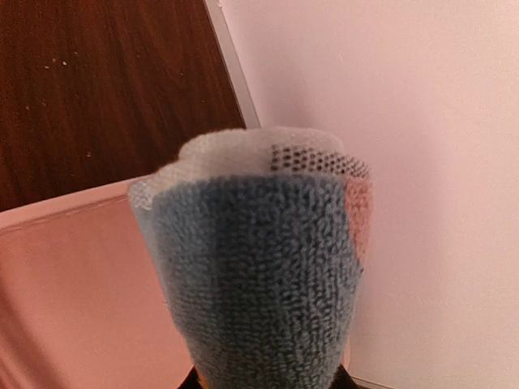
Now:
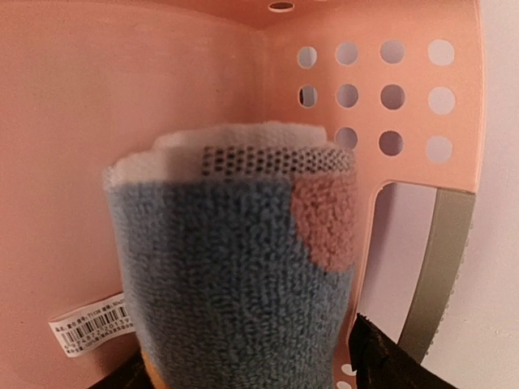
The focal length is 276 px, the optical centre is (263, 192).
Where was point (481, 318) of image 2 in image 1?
[408, 292]
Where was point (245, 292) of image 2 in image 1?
moved
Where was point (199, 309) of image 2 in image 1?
moved
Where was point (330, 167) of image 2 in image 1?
moved
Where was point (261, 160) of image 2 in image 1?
moved
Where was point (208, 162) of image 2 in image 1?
moved
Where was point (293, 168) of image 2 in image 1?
moved
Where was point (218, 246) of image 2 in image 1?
moved
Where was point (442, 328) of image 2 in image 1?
[388, 304]
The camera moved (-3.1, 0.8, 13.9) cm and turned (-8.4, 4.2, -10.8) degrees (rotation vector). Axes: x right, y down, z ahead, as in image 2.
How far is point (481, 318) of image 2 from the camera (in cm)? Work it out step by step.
Same point in image 1: (408, 292)
Lens distortion: too large to triangulate
Estimated depth ≈ 12.7 cm
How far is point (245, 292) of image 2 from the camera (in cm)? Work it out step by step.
Same point in image 1: it moved, so can't triangulate
Estimated depth ≈ 5.3 cm
